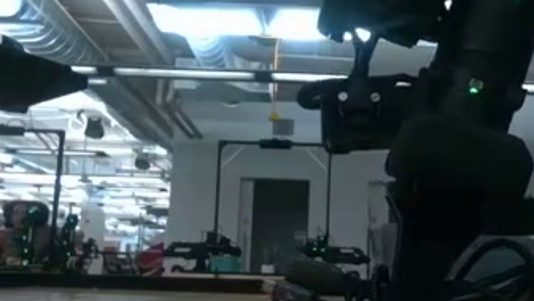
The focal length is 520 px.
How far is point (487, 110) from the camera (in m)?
0.291
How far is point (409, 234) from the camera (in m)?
0.291
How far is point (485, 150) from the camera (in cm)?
22.4
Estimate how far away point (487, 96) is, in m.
0.290
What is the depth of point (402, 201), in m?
0.285
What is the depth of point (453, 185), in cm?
27.0
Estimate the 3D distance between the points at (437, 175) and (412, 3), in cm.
11.8
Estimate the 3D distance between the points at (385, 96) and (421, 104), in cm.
2.2
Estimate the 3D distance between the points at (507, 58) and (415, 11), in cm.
5.8
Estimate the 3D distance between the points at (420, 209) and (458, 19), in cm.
11.4
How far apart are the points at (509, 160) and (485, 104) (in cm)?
7.9
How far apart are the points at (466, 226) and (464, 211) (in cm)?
1.6
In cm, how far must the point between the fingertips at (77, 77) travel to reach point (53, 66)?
2.3
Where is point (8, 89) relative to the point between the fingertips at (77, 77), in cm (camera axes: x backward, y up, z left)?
3.1, -1.7, 3.4
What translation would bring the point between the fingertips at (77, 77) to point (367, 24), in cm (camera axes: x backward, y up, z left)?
9.5, 0.5, -21.5
